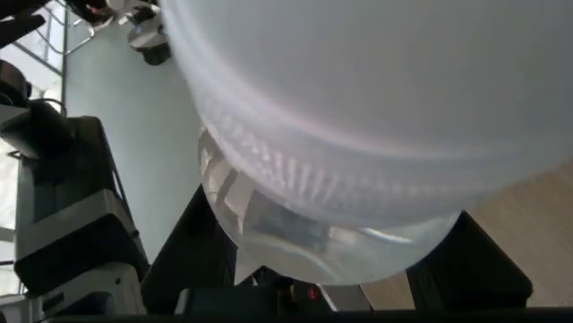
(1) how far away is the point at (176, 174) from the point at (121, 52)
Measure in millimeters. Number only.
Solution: 1492
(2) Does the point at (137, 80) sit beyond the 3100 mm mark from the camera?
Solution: nope
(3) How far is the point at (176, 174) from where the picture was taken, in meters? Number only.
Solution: 1.567
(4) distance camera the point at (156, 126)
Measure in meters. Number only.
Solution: 1.802
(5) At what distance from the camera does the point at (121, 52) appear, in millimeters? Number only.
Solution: 2407
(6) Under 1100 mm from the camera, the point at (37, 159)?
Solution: yep
